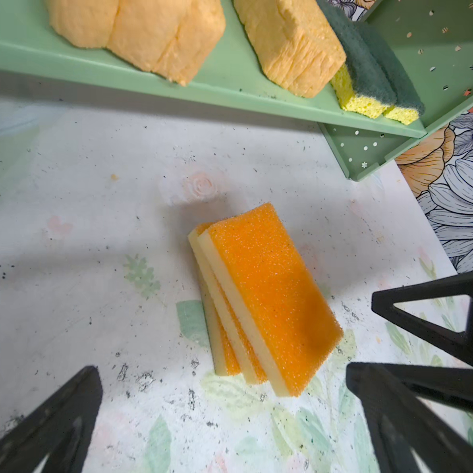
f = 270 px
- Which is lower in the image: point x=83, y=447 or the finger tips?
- point x=83, y=447
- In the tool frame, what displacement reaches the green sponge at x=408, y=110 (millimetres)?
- right: 195 millimetres, then up: 66 millimetres, then forward: 251 millimetres
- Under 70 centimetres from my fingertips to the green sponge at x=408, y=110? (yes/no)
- yes
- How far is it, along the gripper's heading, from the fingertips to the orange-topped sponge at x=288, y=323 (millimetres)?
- approx. 77 millimetres
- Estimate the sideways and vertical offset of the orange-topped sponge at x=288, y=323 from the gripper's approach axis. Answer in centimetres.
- right: 4.0 centimetres, then down: 5.0 centimetres
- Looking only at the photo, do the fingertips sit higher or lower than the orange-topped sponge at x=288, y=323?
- lower
